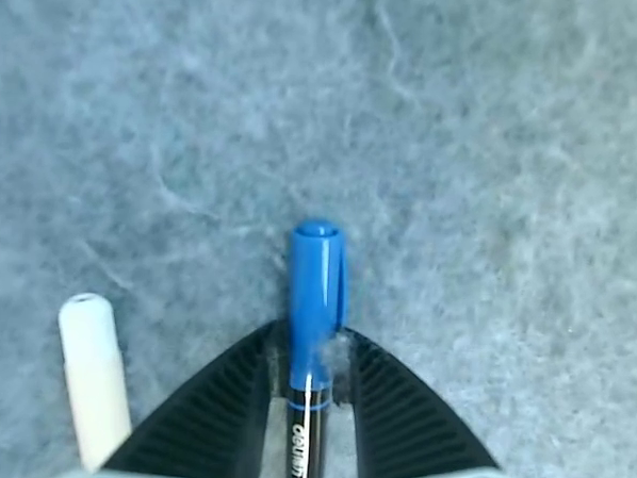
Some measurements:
* **true distance the blue pen at (316, 275) to the spot at pixel (152, 157):** 0.044m
* **the blue pen at (316, 275) camera depth:** 0.109m
* **closer: the spot at pixel (135, 473) or the spot at pixel (414, 28):** the spot at pixel (135, 473)
* **the spot at pixel (152, 157) camera depth:** 0.106m
